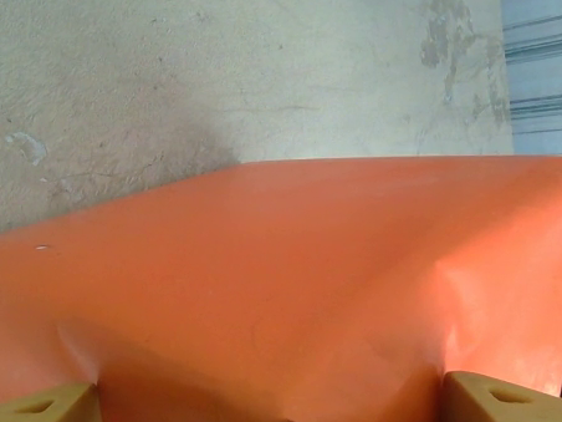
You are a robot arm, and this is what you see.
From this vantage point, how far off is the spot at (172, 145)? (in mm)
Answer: About 224 mm.
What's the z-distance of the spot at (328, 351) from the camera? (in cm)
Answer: Estimated at 7 cm.
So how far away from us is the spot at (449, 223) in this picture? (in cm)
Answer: About 11 cm from the camera.
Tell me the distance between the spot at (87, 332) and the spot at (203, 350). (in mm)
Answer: The distance is about 27 mm.
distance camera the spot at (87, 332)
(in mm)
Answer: 86 mm.
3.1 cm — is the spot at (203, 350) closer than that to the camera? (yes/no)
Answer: no
